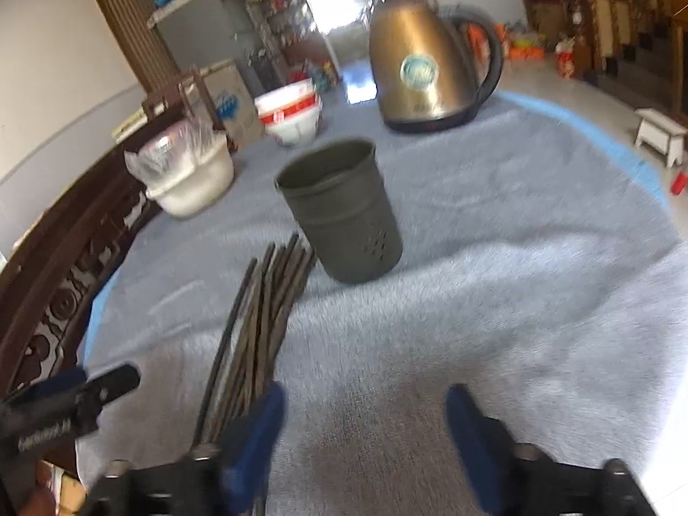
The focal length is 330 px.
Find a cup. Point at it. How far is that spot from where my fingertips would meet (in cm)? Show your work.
Where the fingertips would meet: pixel (365, 391), depth ~ 12.9 cm
Cup: pixel (341, 209), depth ~ 21.0 cm
Ahead = object depth - fingertip depth = 21.0 - 12.9 = 8.1 cm
Right of the fingertips ~ -1.5 cm
Down from the fingertips ~ -9.8 cm
Total distance = sqrt(ahead**2 + right**2 + down**2) = sqrt(8.1**2 + (-1.5)**2 + (-9.8)**2) = 12.8 cm
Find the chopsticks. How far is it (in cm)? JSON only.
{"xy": [257, 331], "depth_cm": 26.0}
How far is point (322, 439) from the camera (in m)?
0.193
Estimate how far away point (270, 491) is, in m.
0.178
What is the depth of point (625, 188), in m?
0.231
